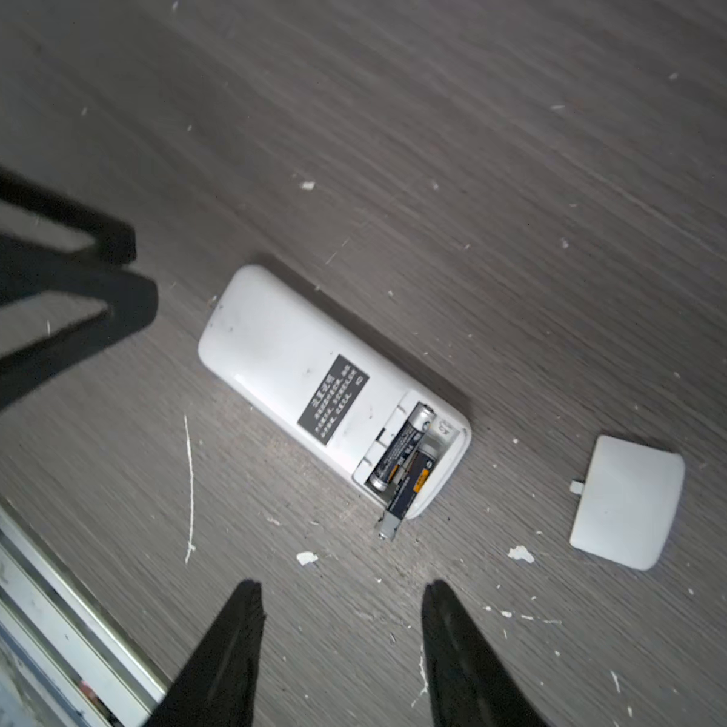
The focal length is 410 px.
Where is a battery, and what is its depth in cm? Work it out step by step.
Location: (417, 425)
Edge pixels: (374, 488), (428, 406)
Apparent span = sqrt((428 - 374)^2 + (488 - 406)^2) = 98 px
True span ≈ 4.3 cm
Depth = focal length * true span / apparent span = 410 * 4.3 / 98 = 18.0 cm
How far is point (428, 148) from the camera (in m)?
0.186
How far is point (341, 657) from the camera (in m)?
0.212
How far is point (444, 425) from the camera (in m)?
0.179
